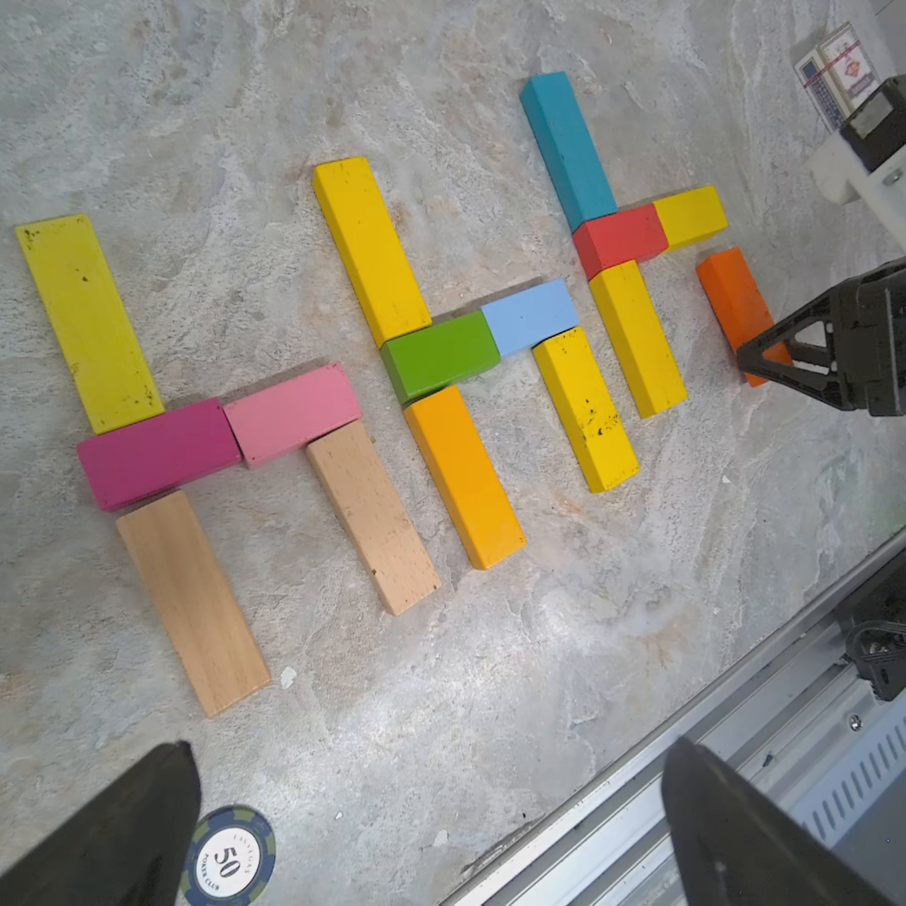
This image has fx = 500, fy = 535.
how far forward must the claw go to be level with the magenta block located at 155,454
In centimetres, please. Format: JSON
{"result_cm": 14.0}
Is the pink block located at 291,414 to the gripper's left or to its right? Format: JSON
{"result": "left"}
In the camera on the hand, the pink block located at 291,414 is how much up or down from the gripper center line in centimetres? Format: JSON Use signs: + is up.
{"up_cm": 0.1}
